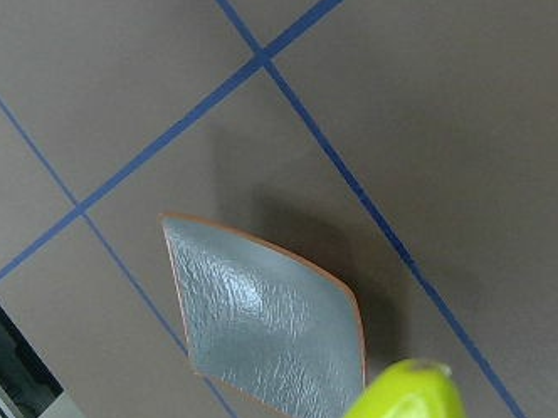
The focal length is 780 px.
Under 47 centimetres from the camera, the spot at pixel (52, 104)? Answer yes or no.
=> No.
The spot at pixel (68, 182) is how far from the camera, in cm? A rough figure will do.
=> 91 centimetres.
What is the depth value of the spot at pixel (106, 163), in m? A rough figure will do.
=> 0.83 metres.
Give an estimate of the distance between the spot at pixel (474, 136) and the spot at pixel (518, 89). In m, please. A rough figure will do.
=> 0.05 metres.
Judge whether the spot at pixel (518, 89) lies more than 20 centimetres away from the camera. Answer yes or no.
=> Yes.
